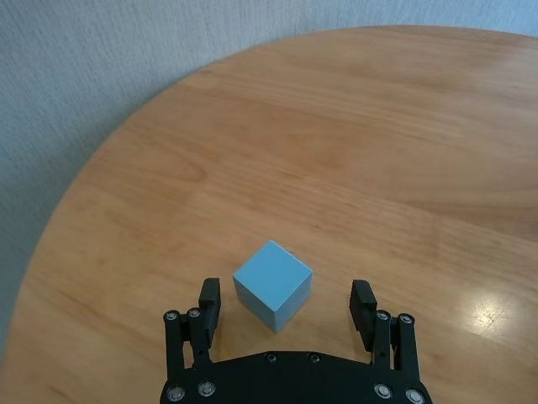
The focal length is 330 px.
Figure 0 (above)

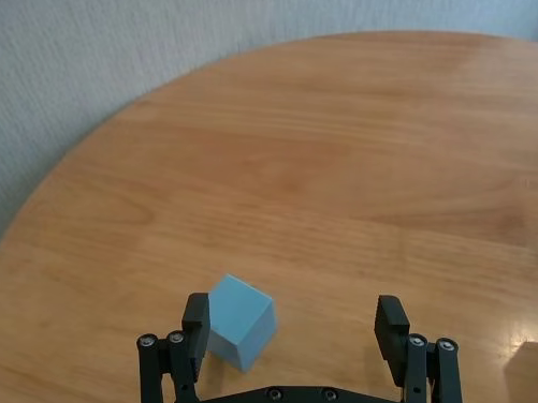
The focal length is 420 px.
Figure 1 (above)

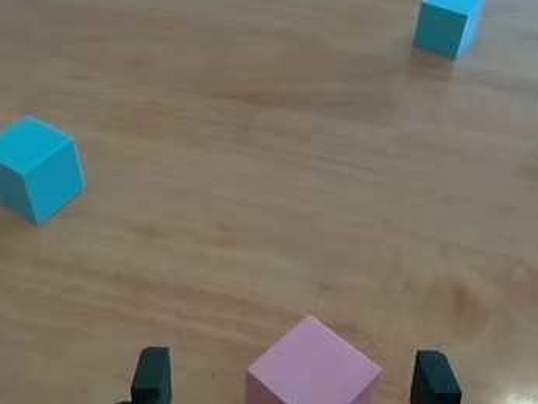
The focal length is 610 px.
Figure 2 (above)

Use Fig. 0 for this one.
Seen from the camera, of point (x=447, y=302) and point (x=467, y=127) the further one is point (x=467, y=127).
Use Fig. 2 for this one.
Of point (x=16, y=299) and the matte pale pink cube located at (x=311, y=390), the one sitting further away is point (x=16, y=299).
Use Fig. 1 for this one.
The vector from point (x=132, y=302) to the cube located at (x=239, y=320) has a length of 8.2 centimetres.
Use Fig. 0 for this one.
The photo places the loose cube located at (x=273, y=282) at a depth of 16.6 centimetres.
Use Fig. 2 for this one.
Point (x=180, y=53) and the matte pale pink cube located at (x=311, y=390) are 25.6 centimetres apart.
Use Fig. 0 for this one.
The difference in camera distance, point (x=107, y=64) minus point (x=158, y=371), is 14.1 centimetres.
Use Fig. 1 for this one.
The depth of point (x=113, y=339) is 23.2 centimetres.
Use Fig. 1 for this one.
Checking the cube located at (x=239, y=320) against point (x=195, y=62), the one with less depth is the cube located at (x=239, y=320).
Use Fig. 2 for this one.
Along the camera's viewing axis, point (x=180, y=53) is 37.8 centimetres out.
